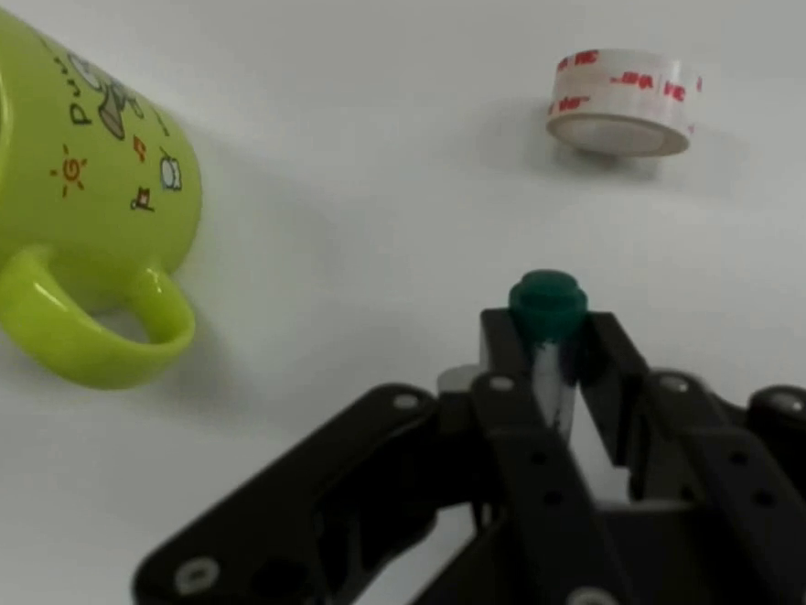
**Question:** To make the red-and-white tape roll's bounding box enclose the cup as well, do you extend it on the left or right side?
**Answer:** left

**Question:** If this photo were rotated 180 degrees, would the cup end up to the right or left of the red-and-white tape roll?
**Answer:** right

